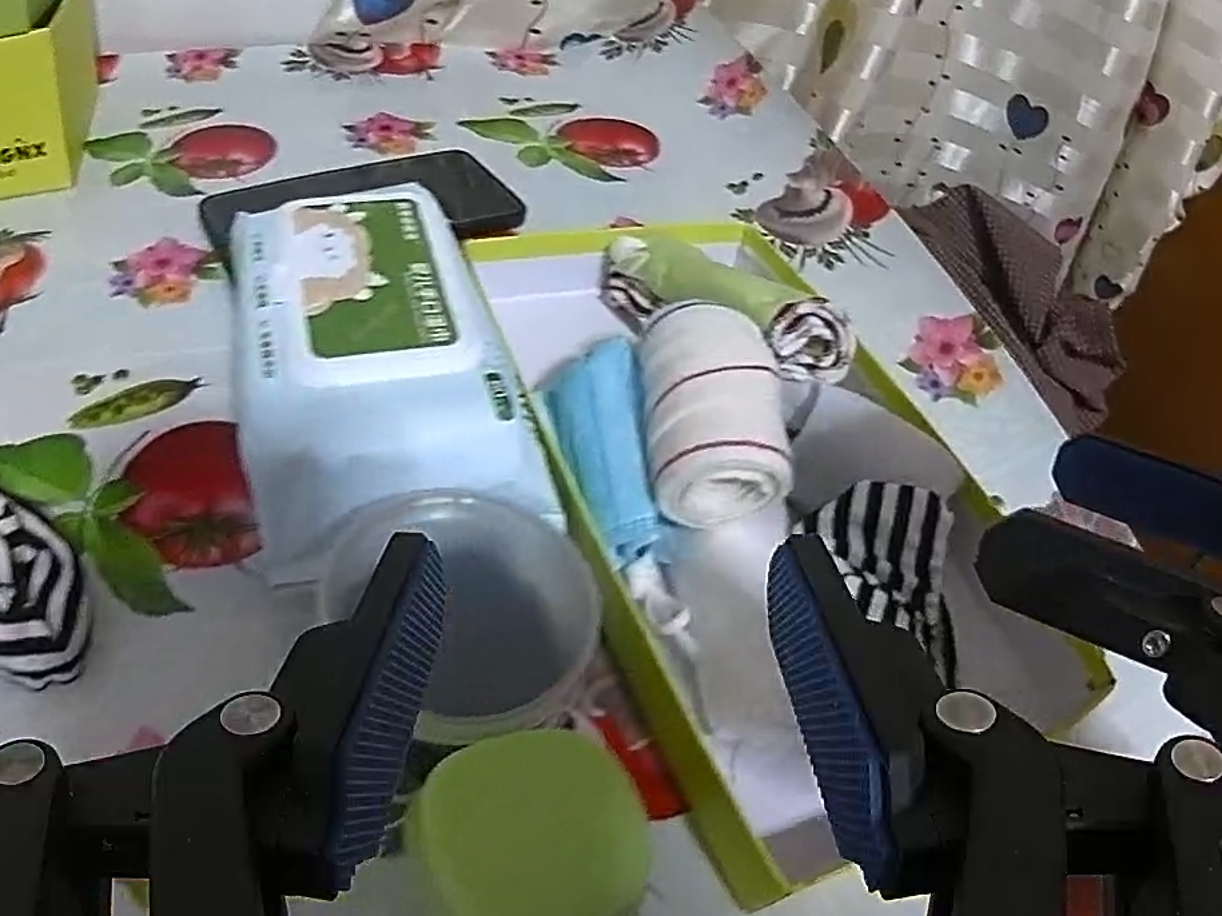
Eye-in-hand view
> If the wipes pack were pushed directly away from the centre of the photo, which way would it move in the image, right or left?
left
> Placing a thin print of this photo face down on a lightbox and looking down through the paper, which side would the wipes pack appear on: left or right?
right
